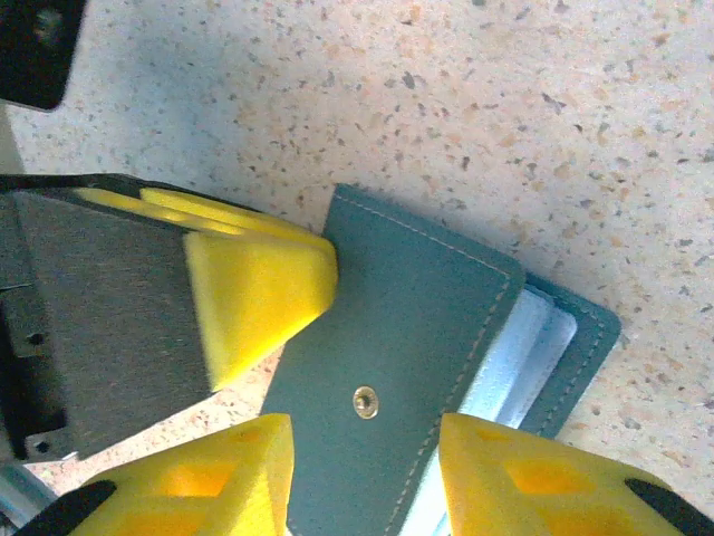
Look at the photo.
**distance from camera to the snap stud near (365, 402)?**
121 mm

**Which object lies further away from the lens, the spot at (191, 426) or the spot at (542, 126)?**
The spot at (191, 426)

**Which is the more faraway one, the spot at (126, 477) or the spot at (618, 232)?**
The spot at (618, 232)

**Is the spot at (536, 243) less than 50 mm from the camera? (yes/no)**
No

